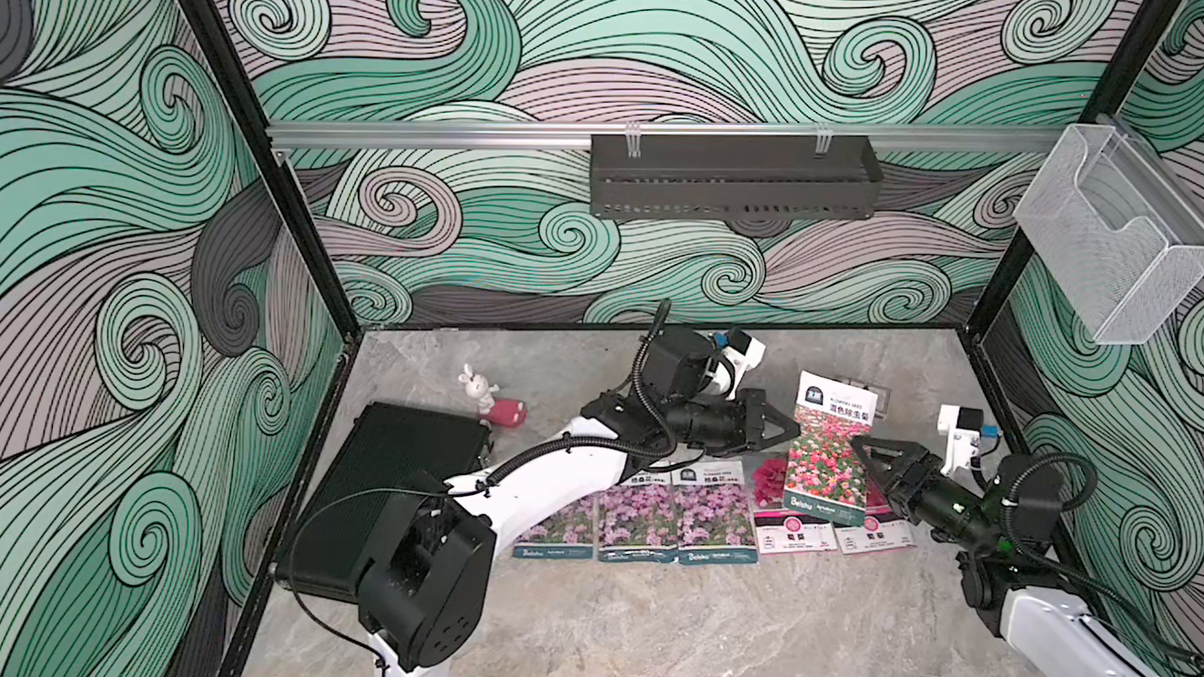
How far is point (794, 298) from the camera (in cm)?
123.7
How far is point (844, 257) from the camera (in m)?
1.17
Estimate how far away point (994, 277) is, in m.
1.18
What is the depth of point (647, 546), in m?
0.94
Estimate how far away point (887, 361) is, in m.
1.19
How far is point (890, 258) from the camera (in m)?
1.16
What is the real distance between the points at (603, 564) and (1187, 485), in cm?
74.6
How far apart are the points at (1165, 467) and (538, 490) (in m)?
0.82
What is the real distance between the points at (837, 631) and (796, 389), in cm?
33.7
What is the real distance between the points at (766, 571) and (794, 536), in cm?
6.9
